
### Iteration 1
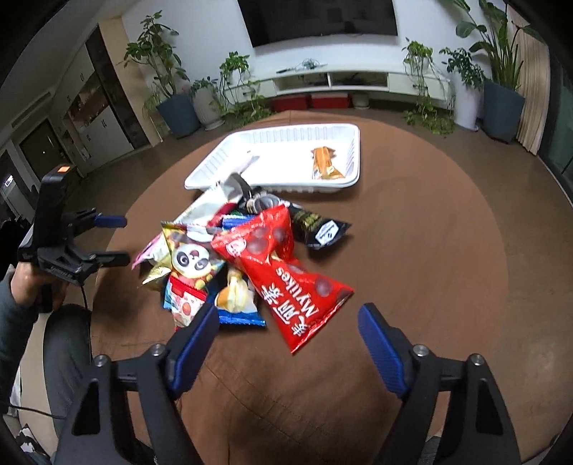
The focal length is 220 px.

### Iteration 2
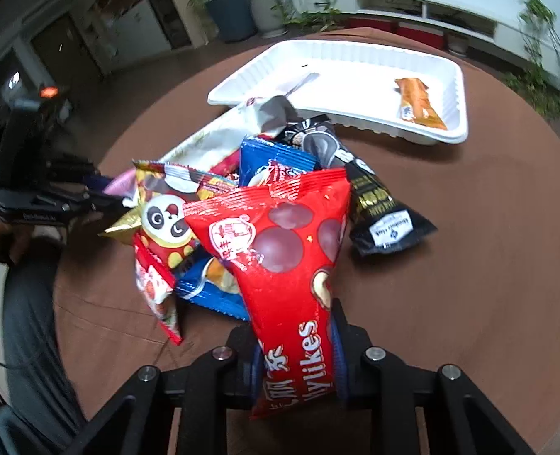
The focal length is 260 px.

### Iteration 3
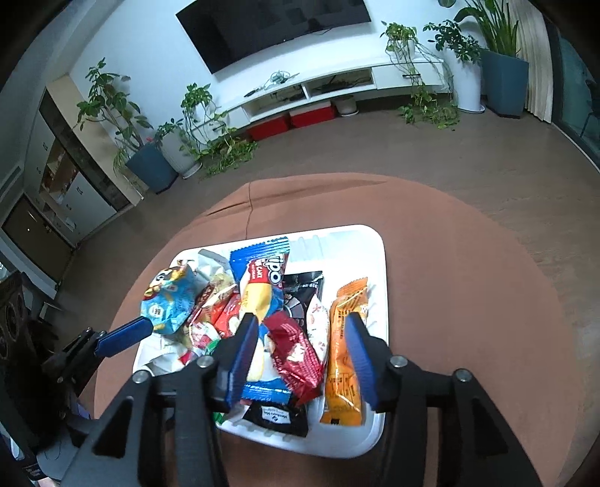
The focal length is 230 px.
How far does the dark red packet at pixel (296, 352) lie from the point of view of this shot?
156 millimetres or so.
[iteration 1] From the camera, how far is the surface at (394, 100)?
I'd estimate 1516 millimetres.
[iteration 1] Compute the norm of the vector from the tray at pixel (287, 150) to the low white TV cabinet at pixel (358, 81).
1845 millimetres
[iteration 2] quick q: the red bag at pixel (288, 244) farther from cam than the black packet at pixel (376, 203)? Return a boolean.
false
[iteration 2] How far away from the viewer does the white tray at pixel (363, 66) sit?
Depth: 297 millimetres.
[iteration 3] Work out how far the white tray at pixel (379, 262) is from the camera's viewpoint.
Maybe 191 millimetres.
